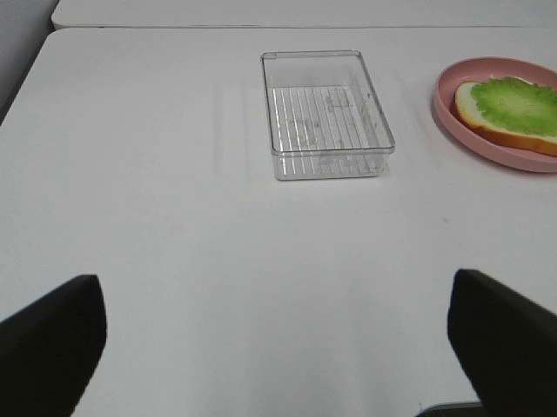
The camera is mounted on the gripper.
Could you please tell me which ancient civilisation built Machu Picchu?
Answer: The Inca
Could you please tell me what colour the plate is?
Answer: The plate is pink.
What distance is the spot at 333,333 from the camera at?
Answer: 36.8 cm
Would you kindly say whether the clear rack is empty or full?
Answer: It's empty
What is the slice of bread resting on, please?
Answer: A plate
